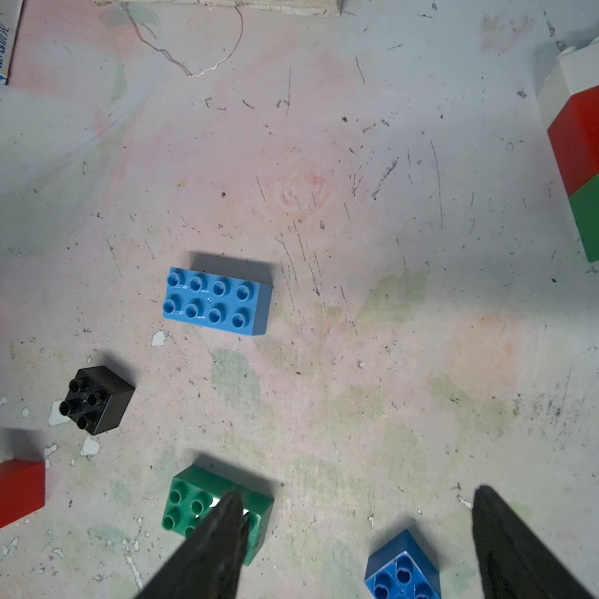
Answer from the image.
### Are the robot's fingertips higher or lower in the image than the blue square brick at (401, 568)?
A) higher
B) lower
A) higher

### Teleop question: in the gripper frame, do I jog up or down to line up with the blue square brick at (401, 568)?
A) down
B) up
A) down

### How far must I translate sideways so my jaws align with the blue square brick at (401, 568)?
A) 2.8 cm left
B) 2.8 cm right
B) 2.8 cm right

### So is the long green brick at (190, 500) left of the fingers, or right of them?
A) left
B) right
A) left

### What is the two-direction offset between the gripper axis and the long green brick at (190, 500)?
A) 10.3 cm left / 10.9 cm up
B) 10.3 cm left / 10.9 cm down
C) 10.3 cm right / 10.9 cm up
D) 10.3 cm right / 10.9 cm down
B) 10.3 cm left / 10.9 cm down

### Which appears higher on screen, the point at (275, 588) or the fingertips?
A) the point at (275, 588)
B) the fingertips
B) the fingertips

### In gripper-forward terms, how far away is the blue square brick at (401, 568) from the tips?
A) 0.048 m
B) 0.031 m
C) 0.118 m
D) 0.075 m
A) 0.048 m

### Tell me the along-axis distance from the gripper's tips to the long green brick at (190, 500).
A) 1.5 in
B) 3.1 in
B) 3.1 in

